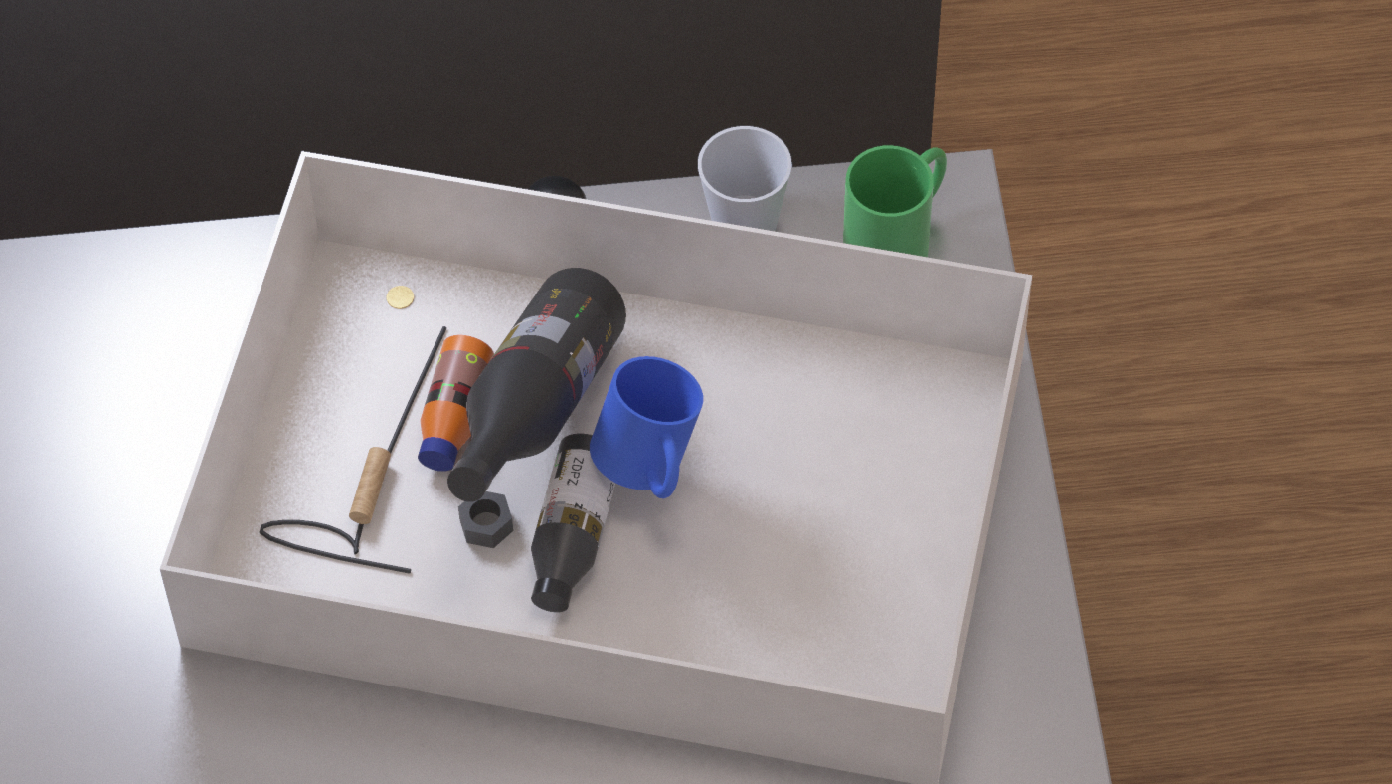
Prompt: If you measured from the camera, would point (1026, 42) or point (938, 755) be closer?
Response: point (938, 755)

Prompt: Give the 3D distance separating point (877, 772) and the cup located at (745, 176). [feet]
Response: 1.8

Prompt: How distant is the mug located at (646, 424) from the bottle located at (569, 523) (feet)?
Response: 0.3

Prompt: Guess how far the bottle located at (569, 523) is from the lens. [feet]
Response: 9.2

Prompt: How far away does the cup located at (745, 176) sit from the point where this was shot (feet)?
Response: 9.9

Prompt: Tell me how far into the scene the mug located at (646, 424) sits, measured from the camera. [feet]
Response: 9.1

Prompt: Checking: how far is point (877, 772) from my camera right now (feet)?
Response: 9.0

